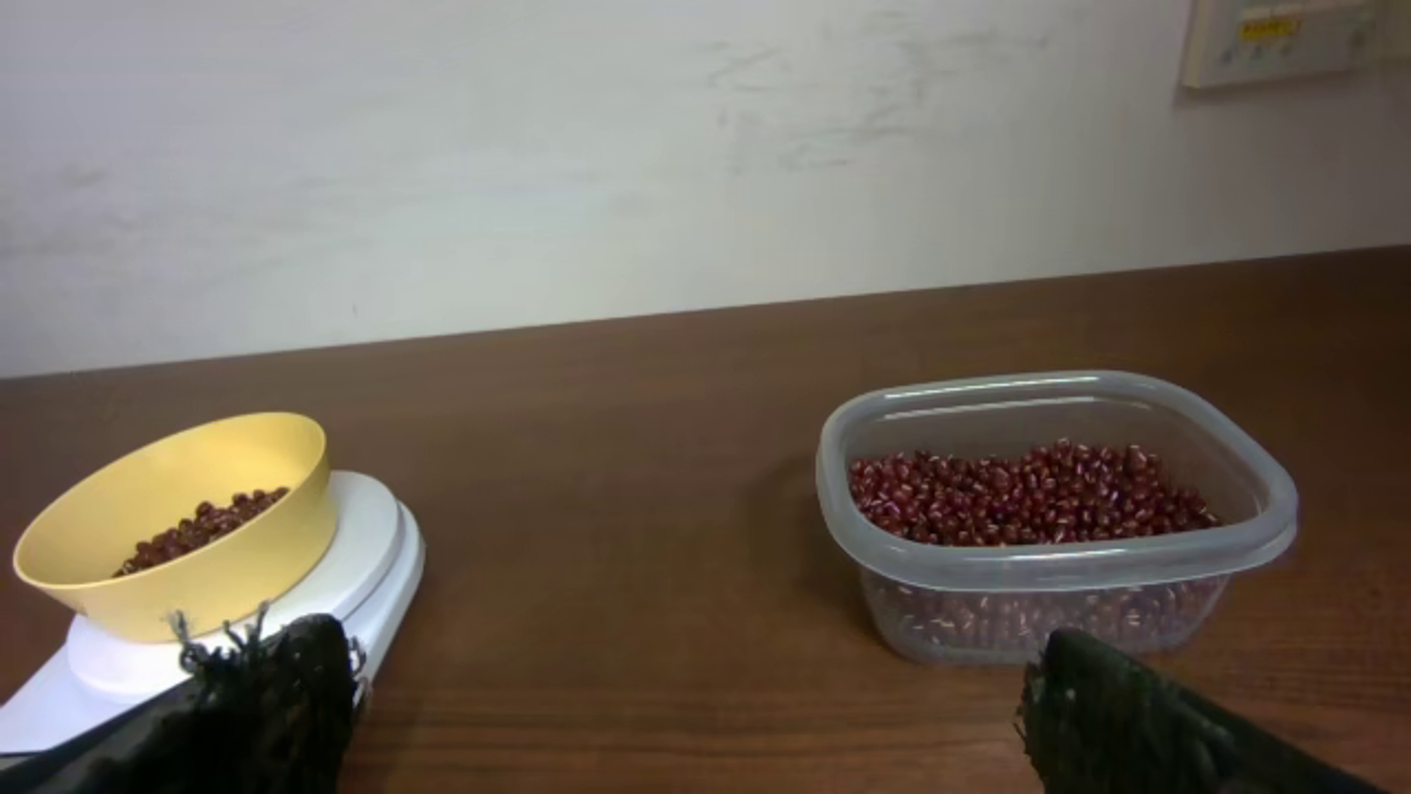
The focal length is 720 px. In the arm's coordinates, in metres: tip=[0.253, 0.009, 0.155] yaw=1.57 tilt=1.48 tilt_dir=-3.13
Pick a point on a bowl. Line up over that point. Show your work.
Bowl: pixel (188, 490)
Going straight down, the gripper lands: below the image
Gap right in the image: about -0.274 m
Gap up in the image: about 0.220 m
Image right, in the arm's axes = (cos(yaw), sin(yaw)) = (cos(1.57), sin(1.57)) = (0.001, 1.000)
Image up, in the arm's axes = (-sin(yaw), cos(yaw)) = (-1.000, 0.001)
Move = gap right * image right + gap up * image up = -0.274 * (0.001, 1.000) + 0.220 * (-1.000, 0.001) = (-0.220, -0.274) m
Target = tip + move = (0.253, 0.009) + (-0.220, -0.274) = (0.033, -0.265) m
Length of the move = sqrt((-0.220)^2 + (-0.274)^2) = 0.351 m
Lined up already (within 0.02 m)? 0.351 >= 0.02, so no
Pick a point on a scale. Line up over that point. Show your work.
Scale: pixel (362, 578)
Going straight down, the gripper lands: below the image
Gap right in the image: about -0.170 m
Gap up in the image: about 0.171 m
Image right, in the arm's axes = (cos(yaw), sin(yaw)) = (cos(1.57), sin(1.57)) = (0.001, 1.000)
Image up, in the arm's axes = (-sin(yaw), cos(yaw)) = (-1.000, 0.001)
Move = gap right * image right + gap up * image up = -0.170 * (0.001, 1.000) + 0.171 * (-1.000, 0.001) = (-0.171, -0.170) m
Target = tip + move = (0.253, 0.009) + (-0.171, -0.170) = (0.082, -0.161) m
Length of the move = sqrt((-0.171)^2 + (-0.170)^2) = 0.241 m
Lined up already (within 0.02 m)? 0.241 >= 0.02, so no
